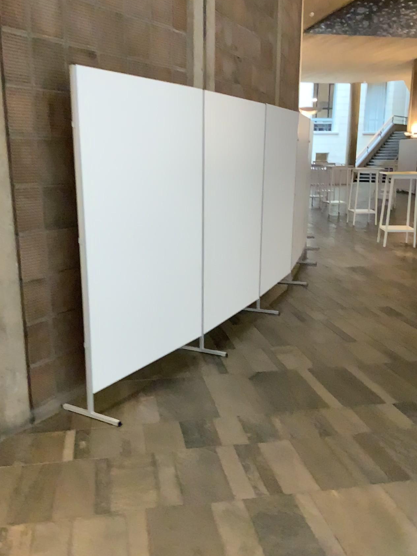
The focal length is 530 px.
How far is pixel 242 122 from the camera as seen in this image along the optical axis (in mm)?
4413

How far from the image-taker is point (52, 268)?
3050mm

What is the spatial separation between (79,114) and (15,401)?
1586 mm

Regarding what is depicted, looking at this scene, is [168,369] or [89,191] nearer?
[89,191]

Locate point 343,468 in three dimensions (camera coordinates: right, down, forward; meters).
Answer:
(0.66, 0.93, 2.58)

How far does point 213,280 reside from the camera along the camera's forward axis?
4.17 meters

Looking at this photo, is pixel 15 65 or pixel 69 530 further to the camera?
pixel 15 65

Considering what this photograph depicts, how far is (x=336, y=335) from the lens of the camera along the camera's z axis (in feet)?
14.7

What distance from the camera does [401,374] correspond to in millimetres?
3697

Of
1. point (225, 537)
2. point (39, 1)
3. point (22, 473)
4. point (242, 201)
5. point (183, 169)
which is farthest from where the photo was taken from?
point (242, 201)

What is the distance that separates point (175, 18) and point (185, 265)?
176cm

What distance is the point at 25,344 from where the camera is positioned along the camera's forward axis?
290 cm

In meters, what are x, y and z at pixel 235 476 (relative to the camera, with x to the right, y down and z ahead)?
(0.13, 0.95, 2.51)

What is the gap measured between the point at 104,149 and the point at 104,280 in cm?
74

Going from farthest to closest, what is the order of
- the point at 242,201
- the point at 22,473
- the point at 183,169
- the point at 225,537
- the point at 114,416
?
the point at 242,201 > the point at 183,169 > the point at 114,416 > the point at 22,473 > the point at 225,537

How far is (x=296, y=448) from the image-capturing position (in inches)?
108

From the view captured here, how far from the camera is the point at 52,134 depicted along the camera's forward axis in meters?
2.93

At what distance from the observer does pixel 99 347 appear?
310 cm

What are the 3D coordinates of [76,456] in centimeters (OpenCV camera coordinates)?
(-67, 91, 268)

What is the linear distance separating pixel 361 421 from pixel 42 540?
1.83 metres

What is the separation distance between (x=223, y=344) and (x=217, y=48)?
2442mm

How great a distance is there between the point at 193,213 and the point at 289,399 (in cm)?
145

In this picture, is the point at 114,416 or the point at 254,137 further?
the point at 254,137
